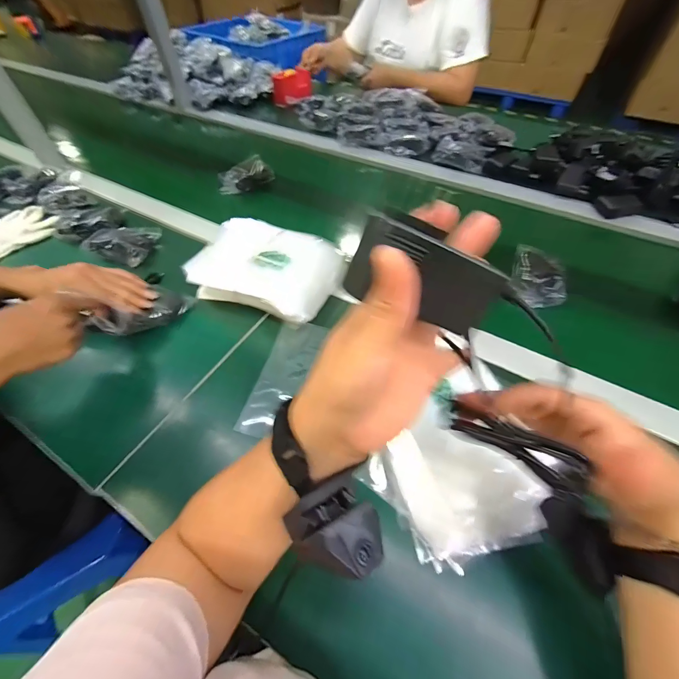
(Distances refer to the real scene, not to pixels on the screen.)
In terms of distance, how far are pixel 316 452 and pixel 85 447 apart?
469 mm

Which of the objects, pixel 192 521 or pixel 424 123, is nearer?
pixel 192 521

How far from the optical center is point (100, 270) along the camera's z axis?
0.474m

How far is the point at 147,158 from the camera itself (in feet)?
5.105

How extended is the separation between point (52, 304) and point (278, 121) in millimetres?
1040

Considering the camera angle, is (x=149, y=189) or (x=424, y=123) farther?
(x=149, y=189)

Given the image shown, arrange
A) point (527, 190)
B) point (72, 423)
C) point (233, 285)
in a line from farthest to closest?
point (527, 190) → point (233, 285) → point (72, 423)

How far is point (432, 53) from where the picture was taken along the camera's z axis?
3.487 feet

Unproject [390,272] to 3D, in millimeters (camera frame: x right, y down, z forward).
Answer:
(22, -29, 141)

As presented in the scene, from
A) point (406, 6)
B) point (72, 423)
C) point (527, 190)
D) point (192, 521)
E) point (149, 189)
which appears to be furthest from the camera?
point (149, 189)

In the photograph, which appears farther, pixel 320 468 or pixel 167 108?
pixel 167 108

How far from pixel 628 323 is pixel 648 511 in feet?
1.714

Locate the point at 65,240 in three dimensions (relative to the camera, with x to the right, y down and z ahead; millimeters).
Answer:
(-543, -197, 646)

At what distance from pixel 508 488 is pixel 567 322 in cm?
46.8

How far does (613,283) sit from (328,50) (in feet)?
3.873

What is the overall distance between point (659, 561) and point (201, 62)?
1.484m

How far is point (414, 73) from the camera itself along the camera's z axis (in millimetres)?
1074

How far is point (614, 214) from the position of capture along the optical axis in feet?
2.175

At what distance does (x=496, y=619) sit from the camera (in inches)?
12.55

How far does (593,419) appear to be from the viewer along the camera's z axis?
20.9 cm

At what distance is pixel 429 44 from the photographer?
106.0 cm

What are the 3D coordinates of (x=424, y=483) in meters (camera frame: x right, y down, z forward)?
(0.095, 0.159, 0.361)

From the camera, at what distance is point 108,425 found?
1.640 ft
